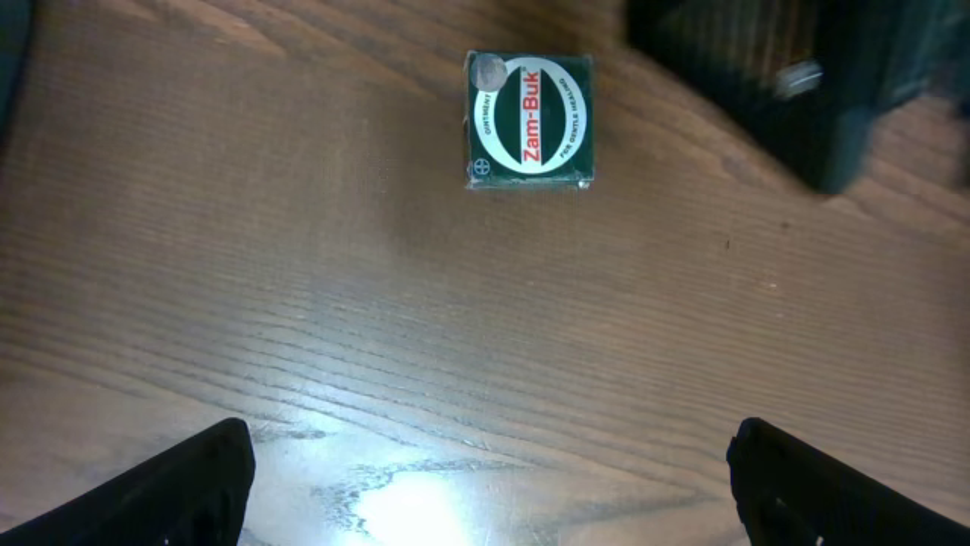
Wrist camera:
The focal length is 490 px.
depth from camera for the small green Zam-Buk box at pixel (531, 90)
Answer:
23.9 centimetres
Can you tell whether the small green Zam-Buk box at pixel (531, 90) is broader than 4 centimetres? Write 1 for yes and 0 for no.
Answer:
1
